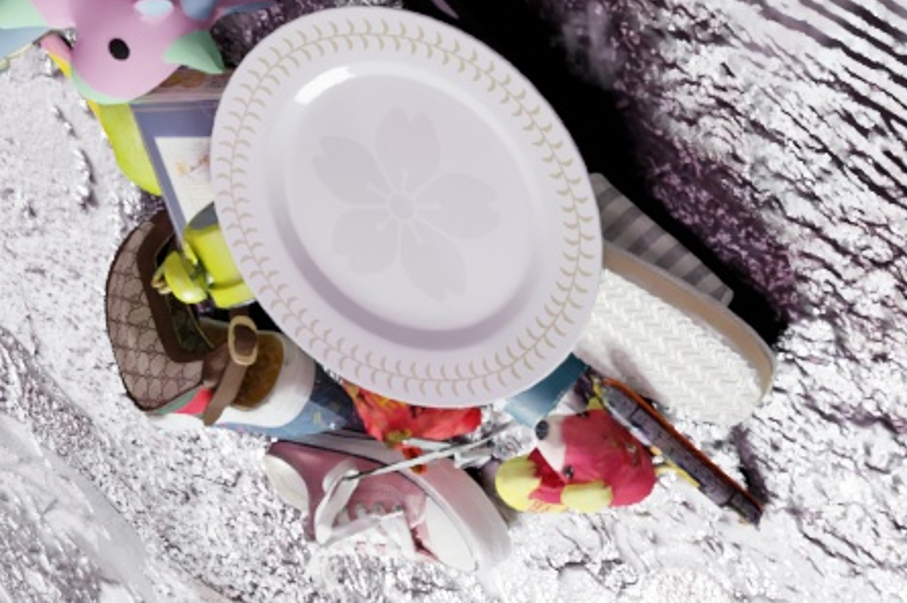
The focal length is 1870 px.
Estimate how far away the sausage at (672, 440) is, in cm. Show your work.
Opposite edges: (591, 372), (758, 521)
Physical size across the view ≈ 12.8 cm
Size in the image = √((758 - 591)² + (521 - 372)²) = 224 px
Distance from the camera = focal length × physical size / size in the image = 1870 × 12.8 / 224 = 106.9 cm
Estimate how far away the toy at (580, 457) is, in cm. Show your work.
Opposite edges: (492, 481), (654, 454)
Physical size across the view ≈ 9.9 cm
Size in the image = √((654 - 492)² + (481 - 454)²) = 164 px
Distance from the camera = focal length × physical size / size in the image = 1870 × 9.9 / 164 = 112.9 cm
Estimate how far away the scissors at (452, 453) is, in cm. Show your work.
Opposite edges: (369, 472), (539, 447)
Physical size across the view ≈ 11.1 cm
Size in the image = √((539 - 369)² + (472 - 447)²) = 172 px
Distance from the camera = focal length × physical size / size in the image = 1870 × 11.1 / 172 = 120.7 cm
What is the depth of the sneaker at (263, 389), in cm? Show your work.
Opposite edges: (156, 409), (347, 427)
Physical size across the view ≈ 14.4 cm
Size in the image = √((347 - 156)² + (427 - 409)²) = 192 px
Distance from the camera = focal length × physical size / size in the image = 1870 × 14.4 / 192 = 140.2 cm
